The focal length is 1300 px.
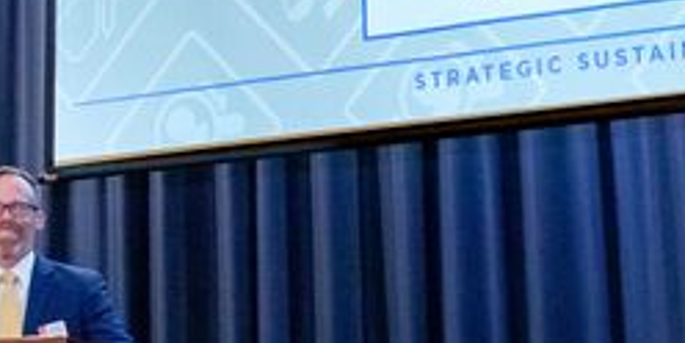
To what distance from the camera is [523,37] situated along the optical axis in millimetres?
2735

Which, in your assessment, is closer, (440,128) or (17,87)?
(440,128)

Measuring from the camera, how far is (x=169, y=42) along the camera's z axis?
3039 mm

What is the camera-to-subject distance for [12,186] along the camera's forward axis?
2.81 metres

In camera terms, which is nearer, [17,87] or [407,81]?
[407,81]

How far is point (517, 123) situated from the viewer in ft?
8.84

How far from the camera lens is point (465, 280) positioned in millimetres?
3213

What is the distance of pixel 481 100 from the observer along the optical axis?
274 centimetres

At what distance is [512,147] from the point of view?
327 centimetres

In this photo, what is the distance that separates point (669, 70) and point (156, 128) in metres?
1.15

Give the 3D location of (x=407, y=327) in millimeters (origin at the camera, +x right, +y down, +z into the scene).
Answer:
(160, 384, 3196)

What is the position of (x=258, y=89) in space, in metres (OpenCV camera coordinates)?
(-0.19, -0.18, 2.94)

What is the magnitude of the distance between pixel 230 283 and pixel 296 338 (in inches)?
8.8

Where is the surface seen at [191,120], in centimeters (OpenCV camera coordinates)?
(-34, -12, 297)

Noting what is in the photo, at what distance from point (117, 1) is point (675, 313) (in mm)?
1514

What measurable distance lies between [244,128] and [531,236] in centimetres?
77

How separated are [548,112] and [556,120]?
0.02 m

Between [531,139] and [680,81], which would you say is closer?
[680,81]

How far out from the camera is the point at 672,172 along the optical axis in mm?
3100

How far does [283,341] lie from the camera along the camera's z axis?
10.8ft

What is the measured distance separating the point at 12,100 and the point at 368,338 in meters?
1.28

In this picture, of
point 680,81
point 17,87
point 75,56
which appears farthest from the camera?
point 17,87

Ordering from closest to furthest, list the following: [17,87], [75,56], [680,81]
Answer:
[680,81] → [75,56] → [17,87]
